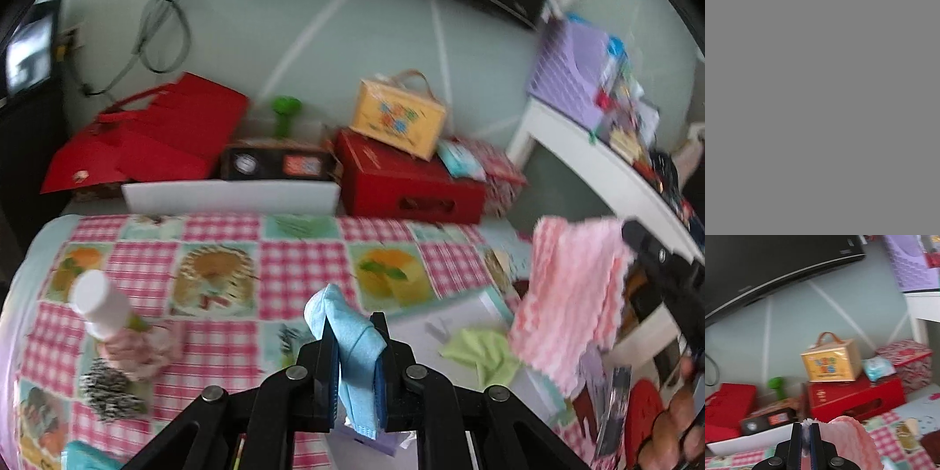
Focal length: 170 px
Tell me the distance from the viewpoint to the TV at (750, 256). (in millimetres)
524mm.
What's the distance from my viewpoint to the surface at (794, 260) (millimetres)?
541mm.
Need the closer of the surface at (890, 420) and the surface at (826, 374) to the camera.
The surface at (890, 420).
